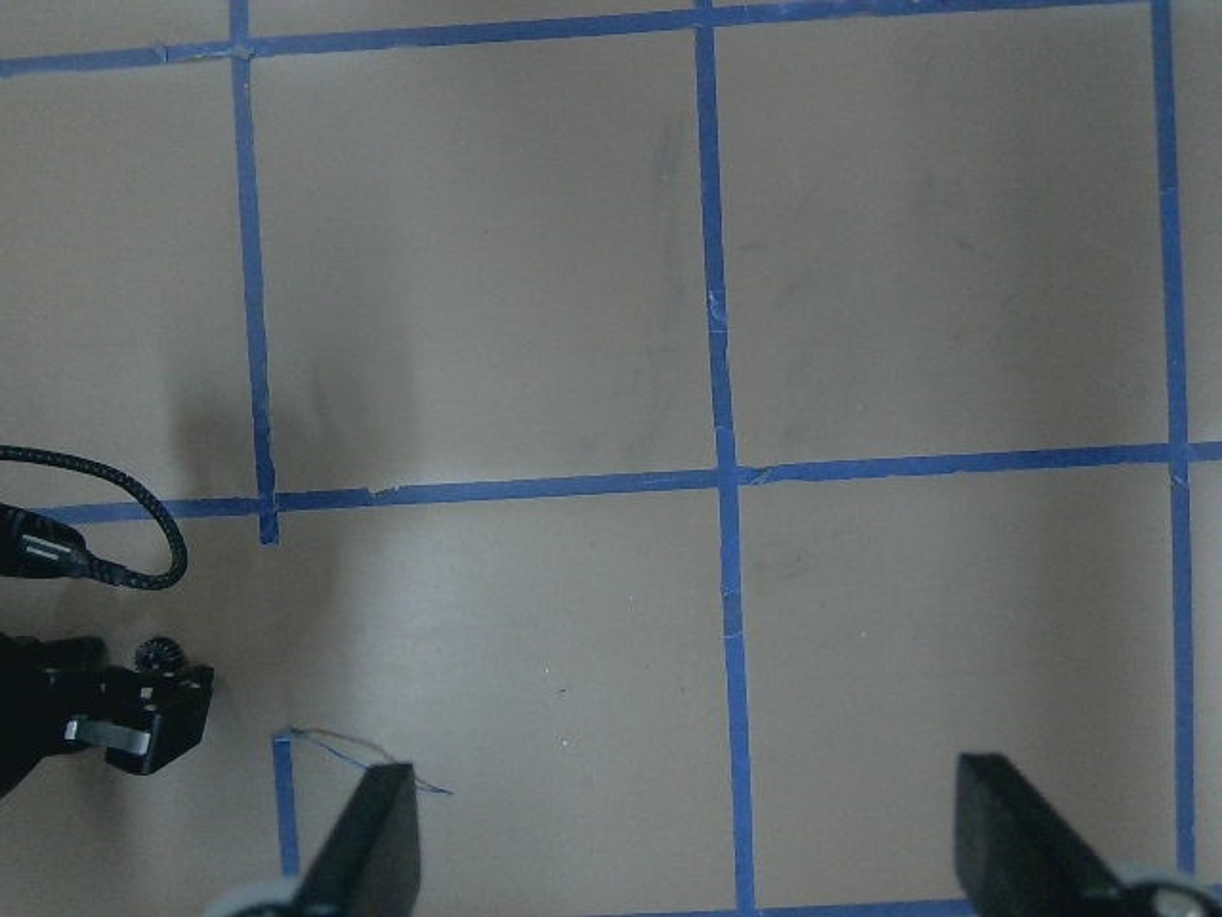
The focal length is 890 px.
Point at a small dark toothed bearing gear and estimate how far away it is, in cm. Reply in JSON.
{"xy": [159, 658], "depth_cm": 47.6}
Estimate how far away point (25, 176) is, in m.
0.47
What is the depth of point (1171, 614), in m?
0.47
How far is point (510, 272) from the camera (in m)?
0.47
